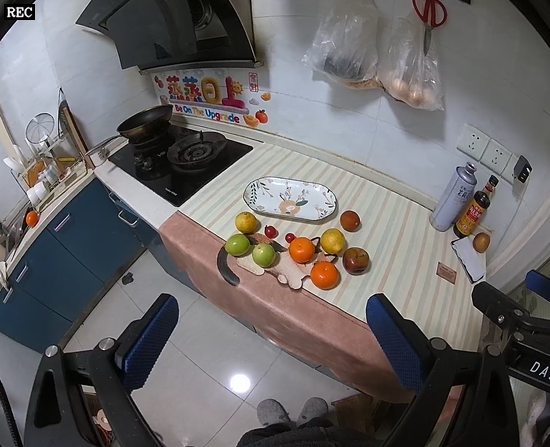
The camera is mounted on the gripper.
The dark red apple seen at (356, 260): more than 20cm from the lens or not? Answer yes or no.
Yes

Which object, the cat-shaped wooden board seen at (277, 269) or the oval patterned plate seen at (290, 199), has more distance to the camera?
The oval patterned plate

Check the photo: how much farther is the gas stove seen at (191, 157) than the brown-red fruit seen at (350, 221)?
Around 25.9cm

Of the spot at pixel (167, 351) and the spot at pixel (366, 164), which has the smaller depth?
The spot at pixel (366, 164)

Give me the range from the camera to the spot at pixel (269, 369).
Around 104.0cm

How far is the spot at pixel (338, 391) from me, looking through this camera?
Around 94.3cm

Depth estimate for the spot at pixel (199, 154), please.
Around 87.0cm

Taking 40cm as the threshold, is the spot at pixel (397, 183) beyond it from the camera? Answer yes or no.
Yes

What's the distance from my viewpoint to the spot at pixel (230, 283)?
Around 54.0cm

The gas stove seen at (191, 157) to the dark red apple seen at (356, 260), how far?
Around 72.2cm

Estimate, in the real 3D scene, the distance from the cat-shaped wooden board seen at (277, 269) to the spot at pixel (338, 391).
Around 93.0cm

